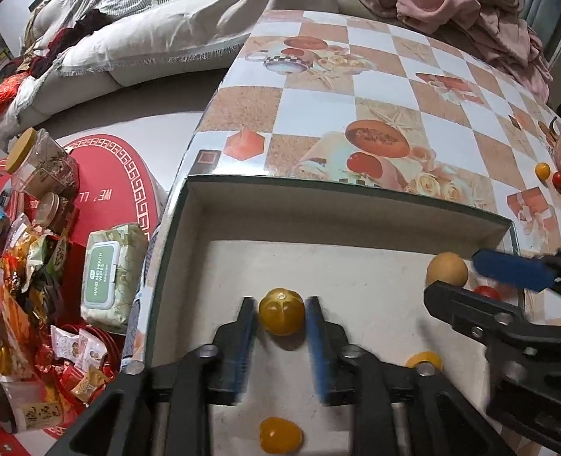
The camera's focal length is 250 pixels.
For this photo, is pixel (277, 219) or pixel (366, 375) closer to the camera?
Pixel (366, 375)
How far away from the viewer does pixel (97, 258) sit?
About 28.8 centimetres
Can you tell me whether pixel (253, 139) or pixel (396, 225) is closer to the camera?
Pixel (396, 225)
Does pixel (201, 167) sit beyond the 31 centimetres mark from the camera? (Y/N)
N
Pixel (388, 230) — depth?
About 14.3 centimetres
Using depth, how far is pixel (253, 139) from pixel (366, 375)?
About 16.8 centimetres
